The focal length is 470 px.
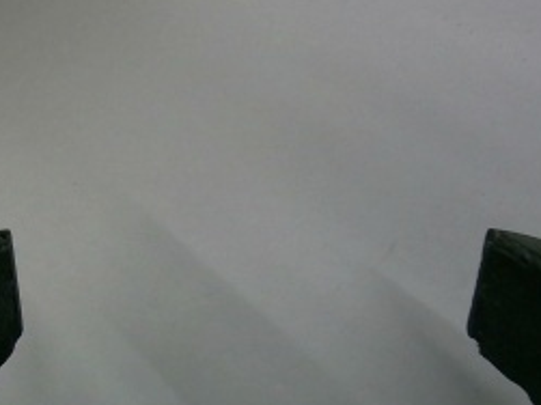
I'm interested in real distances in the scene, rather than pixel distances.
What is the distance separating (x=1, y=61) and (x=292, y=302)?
14.2 cm

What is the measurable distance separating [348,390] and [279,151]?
7.0 centimetres

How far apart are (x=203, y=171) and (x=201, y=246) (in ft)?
0.08

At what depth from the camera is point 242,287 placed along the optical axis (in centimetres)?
12.5

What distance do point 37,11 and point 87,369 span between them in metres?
0.15

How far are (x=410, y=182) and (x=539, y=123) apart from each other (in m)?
0.04

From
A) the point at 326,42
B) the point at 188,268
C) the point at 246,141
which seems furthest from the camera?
the point at 326,42

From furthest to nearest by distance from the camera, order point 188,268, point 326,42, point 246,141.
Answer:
point 326,42 > point 246,141 > point 188,268

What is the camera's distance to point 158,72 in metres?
0.16

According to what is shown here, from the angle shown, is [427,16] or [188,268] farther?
[427,16]

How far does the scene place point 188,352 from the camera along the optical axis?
116mm

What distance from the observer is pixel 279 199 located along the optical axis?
0.453ft

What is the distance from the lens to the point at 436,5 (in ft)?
0.58

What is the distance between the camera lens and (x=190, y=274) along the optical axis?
0.13 meters

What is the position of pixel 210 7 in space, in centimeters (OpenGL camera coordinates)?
(-2.3, 7.5, -17.9)

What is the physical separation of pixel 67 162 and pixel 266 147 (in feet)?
0.21

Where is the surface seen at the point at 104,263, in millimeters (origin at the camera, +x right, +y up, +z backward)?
(-47, -17, -127)

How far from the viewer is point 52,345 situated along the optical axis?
116 millimetres

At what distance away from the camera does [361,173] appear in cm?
14.2

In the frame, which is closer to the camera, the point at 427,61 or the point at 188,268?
the point at 188,268

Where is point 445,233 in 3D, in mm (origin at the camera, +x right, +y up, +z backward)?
(46, -8, -133)

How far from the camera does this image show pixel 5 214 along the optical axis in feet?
0.44
